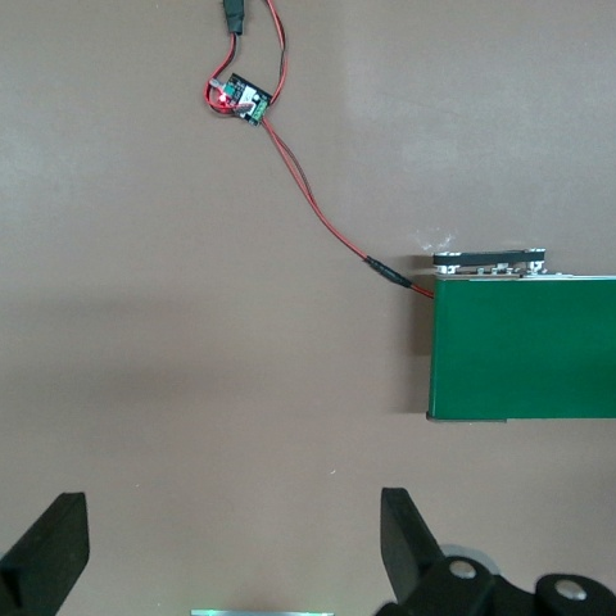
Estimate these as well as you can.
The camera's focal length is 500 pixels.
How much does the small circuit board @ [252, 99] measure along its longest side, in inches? 2.0
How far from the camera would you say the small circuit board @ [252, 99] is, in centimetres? 52.2
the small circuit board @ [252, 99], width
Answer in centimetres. 3.4
